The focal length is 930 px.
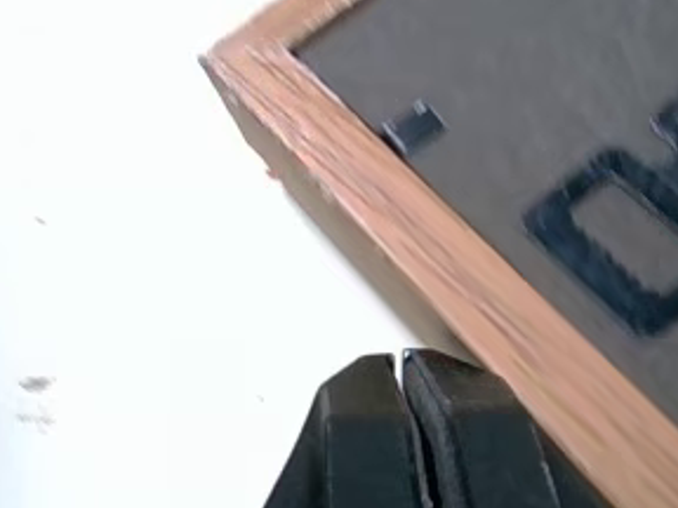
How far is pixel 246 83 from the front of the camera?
13.3 cm

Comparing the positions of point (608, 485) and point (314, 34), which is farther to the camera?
point (314, 34)

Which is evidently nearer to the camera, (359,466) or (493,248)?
(359,466)

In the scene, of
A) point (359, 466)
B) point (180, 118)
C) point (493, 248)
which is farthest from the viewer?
point (180, 118)

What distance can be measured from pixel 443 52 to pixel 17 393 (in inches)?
3.27

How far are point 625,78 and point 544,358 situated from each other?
0.046 m

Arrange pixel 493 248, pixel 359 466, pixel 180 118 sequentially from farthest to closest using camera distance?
pixel 180 118 > pixel 493 248 > pixel 359 466

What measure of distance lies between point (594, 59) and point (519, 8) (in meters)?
0.014

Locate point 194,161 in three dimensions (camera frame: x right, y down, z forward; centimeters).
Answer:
(-2.5, -1.6, 15.9)

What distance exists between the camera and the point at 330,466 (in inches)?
2.75

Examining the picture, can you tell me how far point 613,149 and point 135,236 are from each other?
0.076 meters

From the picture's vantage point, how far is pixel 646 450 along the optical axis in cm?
9.5

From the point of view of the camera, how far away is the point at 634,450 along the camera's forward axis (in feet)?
0.311

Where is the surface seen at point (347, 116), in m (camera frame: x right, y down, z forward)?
(0.001, -0.019, 0.131)

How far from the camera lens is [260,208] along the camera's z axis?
15.0 centimetres

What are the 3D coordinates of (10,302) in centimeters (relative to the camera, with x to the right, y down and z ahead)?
(-5.5, 0.8, 15.1)

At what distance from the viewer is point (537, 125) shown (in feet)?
0.419

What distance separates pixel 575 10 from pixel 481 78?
0.018m

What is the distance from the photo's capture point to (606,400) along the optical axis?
0.330 feet

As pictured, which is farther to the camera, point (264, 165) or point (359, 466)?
point (264, 165)

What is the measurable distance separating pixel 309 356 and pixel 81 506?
0.129ft

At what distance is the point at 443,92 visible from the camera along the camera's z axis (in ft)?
0.434

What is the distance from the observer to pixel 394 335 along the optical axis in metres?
0.136
